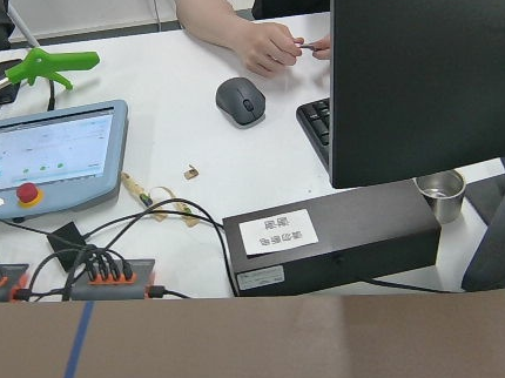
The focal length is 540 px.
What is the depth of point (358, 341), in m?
0.463
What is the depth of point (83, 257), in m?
0.623
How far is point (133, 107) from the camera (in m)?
0.945
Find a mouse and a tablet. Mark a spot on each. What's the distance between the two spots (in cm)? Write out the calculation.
Mouse: at (240, 99), depth ≈ 85.8 cm
Tablet: at (15, 169), depth ≈ 84.0 cm
Difference in the image plane ≈ 36.5 cm
Depth difference = 85.8 − 84.0 = 1.8 cm
Straight-line distance = √(difference in the image plane² + depth difference²) = √(36.5² + 1.8²) = 36.5 cm
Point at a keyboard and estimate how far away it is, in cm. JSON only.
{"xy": [312, 114], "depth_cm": 81.9}
